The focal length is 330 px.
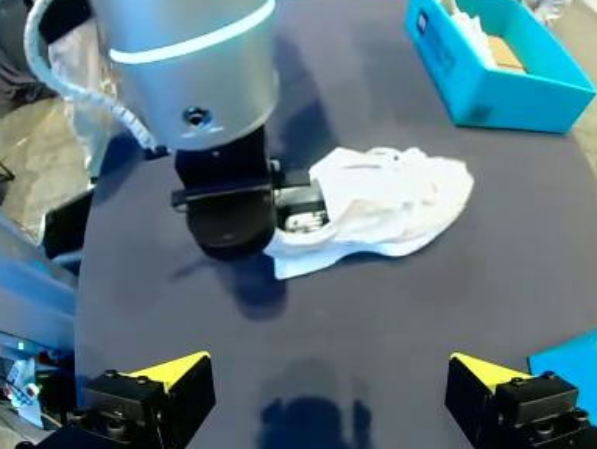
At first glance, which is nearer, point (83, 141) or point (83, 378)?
point (83, 378)

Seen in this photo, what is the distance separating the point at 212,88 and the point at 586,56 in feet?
12.761

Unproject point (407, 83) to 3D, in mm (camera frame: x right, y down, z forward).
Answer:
(208, -280, 577)

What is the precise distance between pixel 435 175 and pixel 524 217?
0.650 ft

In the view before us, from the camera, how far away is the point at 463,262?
0.415 metres

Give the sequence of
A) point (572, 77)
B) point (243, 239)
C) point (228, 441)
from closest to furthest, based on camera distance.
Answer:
point (243, 239), point (228, 441), point (572, 77)

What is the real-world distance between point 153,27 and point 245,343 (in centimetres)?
35.3

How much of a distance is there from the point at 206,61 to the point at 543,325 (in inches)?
20.09

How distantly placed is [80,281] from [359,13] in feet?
2.766

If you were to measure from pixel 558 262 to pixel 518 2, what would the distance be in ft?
2.183

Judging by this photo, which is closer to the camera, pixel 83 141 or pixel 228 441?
pixel 228 441

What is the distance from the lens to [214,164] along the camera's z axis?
23.2 cm

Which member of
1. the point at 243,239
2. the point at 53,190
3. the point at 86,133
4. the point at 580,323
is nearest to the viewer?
the point at 243,239

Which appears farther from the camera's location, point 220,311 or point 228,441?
point 220,311

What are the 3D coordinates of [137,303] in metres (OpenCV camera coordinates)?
(-0.225, 0.105, 0.409)

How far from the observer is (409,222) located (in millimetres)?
386

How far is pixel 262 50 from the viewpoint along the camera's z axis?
0.164 meters

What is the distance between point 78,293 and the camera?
41.7 cm

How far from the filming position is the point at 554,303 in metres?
0.377

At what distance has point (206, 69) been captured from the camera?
146 mm

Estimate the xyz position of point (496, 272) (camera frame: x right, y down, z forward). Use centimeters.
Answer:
(28.2, 6.7, 40.6)

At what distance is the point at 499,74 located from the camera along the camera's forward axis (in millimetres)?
405

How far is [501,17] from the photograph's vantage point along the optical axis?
1.999ft
